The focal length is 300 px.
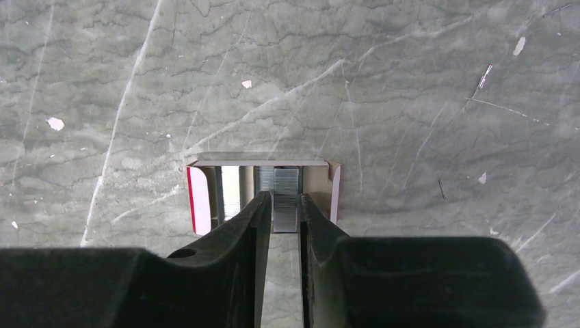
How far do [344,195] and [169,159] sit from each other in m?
0.095

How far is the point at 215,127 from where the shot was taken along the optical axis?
0.486ft

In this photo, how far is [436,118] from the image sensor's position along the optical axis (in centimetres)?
14.9

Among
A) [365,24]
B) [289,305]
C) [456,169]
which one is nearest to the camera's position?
[365,24]

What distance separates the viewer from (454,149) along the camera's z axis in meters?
0.154

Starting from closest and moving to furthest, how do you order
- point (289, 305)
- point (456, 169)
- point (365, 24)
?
1. point (365, 24)
2. point (456, 169)
3. point (289, 305)

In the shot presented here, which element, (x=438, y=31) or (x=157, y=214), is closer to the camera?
(x=438, y=31)

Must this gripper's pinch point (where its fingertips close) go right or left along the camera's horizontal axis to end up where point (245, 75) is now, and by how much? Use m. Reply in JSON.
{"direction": "left", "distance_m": 0.018}

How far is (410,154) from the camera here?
0.155 m

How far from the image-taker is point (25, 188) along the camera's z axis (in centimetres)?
15.8

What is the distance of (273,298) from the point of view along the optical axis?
18.5cm

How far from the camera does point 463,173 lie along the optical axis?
0.159 m

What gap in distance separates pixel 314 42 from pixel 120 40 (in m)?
0.089

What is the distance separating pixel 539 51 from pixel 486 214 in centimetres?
8.7

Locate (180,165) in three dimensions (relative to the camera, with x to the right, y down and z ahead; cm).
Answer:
(-6.0, 0.1, 15.5)

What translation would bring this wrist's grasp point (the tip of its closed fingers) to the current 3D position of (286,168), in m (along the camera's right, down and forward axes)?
(0.001, -0.016, 0.001)

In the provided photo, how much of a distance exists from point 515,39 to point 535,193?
8.5cm

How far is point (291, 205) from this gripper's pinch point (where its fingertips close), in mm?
9

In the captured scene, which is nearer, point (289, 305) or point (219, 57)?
point (219, 57)

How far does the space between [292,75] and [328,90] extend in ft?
0.062

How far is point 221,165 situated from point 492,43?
14.2cm

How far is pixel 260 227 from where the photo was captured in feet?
0.352

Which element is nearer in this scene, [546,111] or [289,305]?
[546,111]

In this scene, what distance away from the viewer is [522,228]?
0.171 metres

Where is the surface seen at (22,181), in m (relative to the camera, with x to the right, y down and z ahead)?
(-0.145, 0.010, 0.156)

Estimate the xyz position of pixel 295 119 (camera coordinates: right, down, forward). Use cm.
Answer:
(0.0, -2.1, 14.8)

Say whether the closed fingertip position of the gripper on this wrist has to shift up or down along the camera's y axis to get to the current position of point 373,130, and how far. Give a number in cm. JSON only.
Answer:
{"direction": "up", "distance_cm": 3.5}
